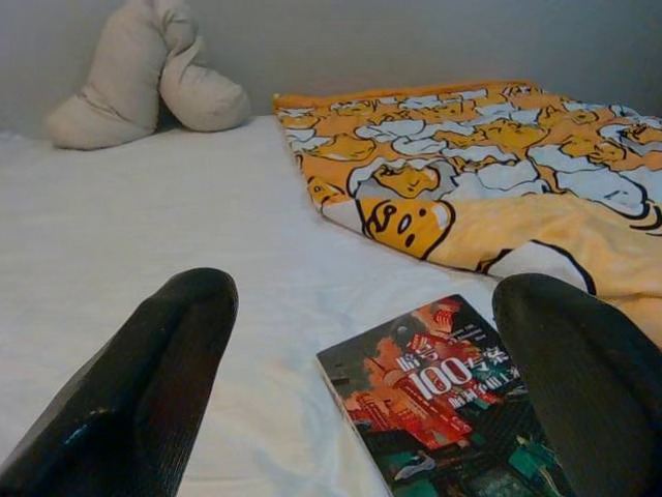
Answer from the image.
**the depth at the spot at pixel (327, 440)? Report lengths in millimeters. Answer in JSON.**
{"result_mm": 277}

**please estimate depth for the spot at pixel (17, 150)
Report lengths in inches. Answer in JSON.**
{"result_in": 39.6}

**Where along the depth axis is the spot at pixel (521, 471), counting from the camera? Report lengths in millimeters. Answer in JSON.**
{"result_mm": 250}

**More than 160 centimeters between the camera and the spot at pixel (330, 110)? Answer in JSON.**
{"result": false}

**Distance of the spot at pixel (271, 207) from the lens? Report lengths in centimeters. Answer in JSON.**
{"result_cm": 62.2}

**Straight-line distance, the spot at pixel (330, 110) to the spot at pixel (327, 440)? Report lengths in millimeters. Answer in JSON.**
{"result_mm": 941}

